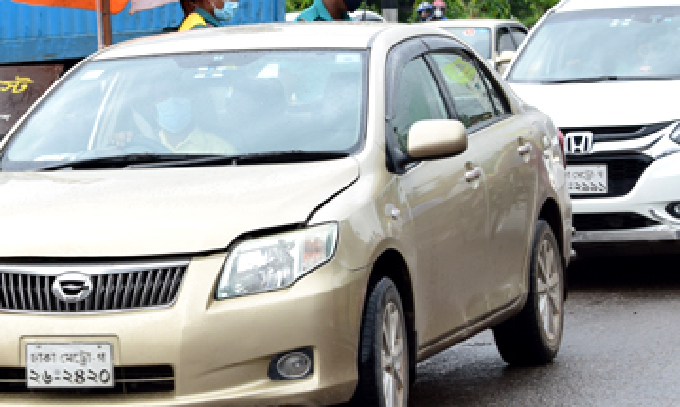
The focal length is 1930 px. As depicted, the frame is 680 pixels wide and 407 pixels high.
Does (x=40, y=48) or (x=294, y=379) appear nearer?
(x=294, y=379)

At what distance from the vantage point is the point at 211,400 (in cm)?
626

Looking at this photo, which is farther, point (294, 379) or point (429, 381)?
point (429, 381)

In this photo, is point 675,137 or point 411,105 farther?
point 675,137

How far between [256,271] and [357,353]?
1.55 ft

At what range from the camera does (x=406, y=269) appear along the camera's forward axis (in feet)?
23.1

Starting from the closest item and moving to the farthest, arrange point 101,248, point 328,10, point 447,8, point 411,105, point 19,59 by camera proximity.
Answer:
point 101,248 < point 411,105 < point 328,10 < point 19,59 < point 447,8

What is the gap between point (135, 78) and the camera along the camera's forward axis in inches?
304

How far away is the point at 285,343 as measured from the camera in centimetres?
631

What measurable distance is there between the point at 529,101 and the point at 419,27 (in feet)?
11.3

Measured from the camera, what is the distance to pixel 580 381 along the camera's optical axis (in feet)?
27.4

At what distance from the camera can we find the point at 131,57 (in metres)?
7.89

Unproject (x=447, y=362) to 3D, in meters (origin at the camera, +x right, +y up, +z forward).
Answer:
(0.50, -0.74, 9.03)

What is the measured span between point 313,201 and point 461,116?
1.76 metres

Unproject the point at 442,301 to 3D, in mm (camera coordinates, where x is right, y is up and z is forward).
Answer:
(391, -377, 7426)

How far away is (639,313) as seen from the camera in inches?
407

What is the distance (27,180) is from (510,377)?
252 centimetres

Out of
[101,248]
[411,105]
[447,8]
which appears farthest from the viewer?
[447,8]

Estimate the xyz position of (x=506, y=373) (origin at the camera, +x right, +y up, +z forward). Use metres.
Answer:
(0.74, -0.75, 8.61)

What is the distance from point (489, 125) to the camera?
846 cm

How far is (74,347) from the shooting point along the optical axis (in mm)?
6211

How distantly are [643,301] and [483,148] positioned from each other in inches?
115

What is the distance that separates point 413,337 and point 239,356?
40.8 inches
